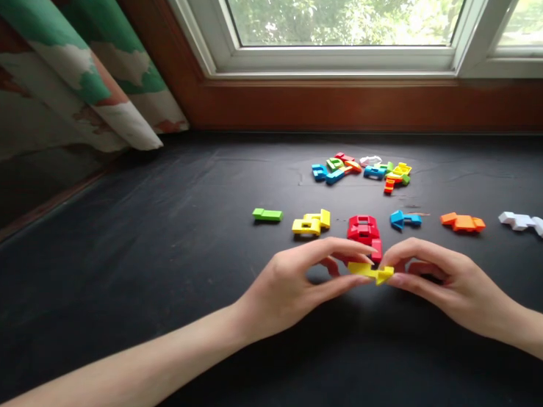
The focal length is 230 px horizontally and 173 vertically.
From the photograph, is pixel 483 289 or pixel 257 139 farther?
pixel 257 139

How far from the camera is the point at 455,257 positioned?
16.8 centimetres

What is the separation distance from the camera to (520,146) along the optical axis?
357 mm

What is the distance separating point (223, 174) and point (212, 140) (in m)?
0.210

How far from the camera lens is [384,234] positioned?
0.292 meters

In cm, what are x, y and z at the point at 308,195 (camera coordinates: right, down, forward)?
(6.1, -1.8, 37.1)

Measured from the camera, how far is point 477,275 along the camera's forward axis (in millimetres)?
158

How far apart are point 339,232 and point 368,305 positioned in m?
0.118

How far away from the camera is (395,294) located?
0.220 meters

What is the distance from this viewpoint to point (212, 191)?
423 mm

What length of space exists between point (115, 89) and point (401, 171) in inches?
19.52

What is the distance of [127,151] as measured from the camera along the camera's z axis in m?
0.573

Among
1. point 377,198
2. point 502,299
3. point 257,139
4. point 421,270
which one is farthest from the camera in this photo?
point 257,139

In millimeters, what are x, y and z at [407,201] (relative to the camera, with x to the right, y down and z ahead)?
(209, -2, 317)

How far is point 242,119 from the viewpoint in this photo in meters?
0.573

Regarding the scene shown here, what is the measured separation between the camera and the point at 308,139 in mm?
537

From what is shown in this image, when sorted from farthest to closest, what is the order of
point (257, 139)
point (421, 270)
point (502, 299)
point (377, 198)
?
point (257, 139) > point (377, 198) > point (421, 270) > point (502, 299)

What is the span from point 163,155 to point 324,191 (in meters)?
0.371

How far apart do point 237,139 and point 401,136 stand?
39.6 centimetres

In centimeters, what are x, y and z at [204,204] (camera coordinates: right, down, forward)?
(-9.5, 0.0, 40.2)

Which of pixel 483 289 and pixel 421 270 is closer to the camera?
pixel 483 289

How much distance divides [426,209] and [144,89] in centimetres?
59.0

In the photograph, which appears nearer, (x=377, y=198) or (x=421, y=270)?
(x=421, y=270)
